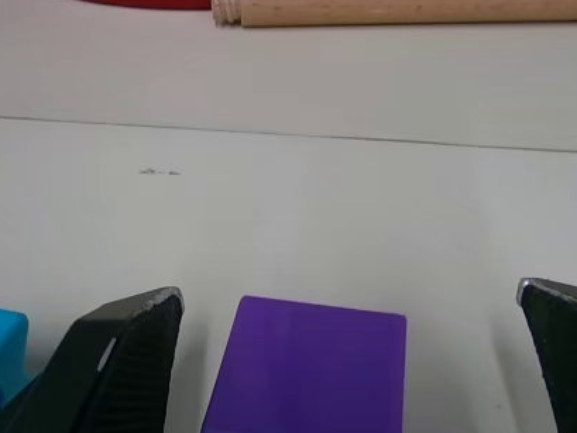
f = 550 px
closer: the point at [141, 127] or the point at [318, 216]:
The point at [318, 216].
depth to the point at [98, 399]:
64 millimeters.
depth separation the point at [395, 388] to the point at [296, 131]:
104 millimeters.
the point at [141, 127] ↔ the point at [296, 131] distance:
52 millimeters.
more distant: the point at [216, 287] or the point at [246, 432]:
The point at [216, 287].
